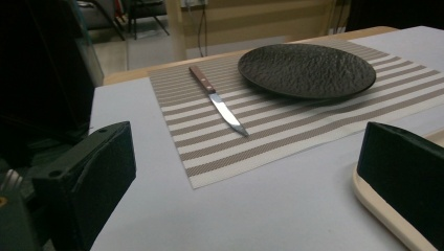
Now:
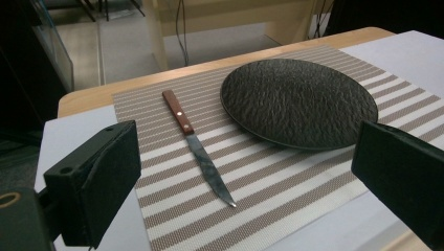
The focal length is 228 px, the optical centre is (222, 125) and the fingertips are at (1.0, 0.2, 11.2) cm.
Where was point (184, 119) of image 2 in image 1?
[207, 83]
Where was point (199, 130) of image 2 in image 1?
[220, 92]
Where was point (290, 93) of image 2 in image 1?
[299, 68]
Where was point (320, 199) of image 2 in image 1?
[321, 134]
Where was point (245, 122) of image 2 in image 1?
[258, 83]
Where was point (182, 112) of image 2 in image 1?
[206, 79]
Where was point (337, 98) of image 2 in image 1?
[341, 70]
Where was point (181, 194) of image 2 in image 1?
[204, 129]
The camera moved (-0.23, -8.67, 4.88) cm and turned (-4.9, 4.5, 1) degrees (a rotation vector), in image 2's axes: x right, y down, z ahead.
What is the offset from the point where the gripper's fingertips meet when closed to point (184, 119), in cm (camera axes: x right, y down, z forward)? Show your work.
Same point in image 1: (207, 83)
Lens distortion: small
Corrected for the turn = (207, 83) rotated by (4.9, -4.5, -1) degrees = (187, 62)
Shift in y = 62 - 119 = -57 px
Pixels from centre = 62 - 125 = -63 px
Depth = (focal length * move down - pixels from centre * move ahead) / shift = (228 * (-8.67) - (-63) * 4.88) / (-57) = (-1976.76 - (-307.44)) / (-57) = -1669.32 / (-57) = 29.3 cm
Right of the camera = (x - centre x) * depth / focal length = (184 - 222) * 29.3 / 228 = -4.9 cm
Down from the camera = (y - centre y) * depth / focal length = (119 - 125) * 29.3 / 228 = -0.8 cm
From the fingertips = (right, down, depth) - fingertips = (-4.9, -0.8, 29.3) - (1.0, 0.2, 11.2) = (-5.9, -1.0, 18.1) cm
Between the fingers? no
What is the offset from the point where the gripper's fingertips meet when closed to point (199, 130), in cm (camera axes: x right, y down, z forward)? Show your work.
Same point in image 1: (220, 92)
Lens distortion: small
Corrected for the turn = (220, 92) rotated by (4.9, -4.5, -1) degrees = (201, 72)
Shift in y = 72 - 130 = -58 px
Pixels from centre = 72 - 125 = -53 px
Depth = (focal length * move down - pixels from centre * move ahead) / shift = (228 * (-8.67) - (-53) * 4.88) / (-58) = (-1976.76 - (-258.64)) / (-58) = -1718.12 / (-58) = 29.6 cm
Right of the camera = (x - centre x) * depth / focal length = (199 - 222) * 29.6 / 228 = -3.0 cm
Down from the camera = (y - centre y) * depth / focal length = (130 - 125) * 29.6 / 228 = 0.6 cm
From the fingertips = (right, down, depth) - fingertips = (-3.0, 0.6, 29.6) - (1.0, 0.2, 11.2) = (-4.0, 0.4, 18.4) cm
Between the fingers? no
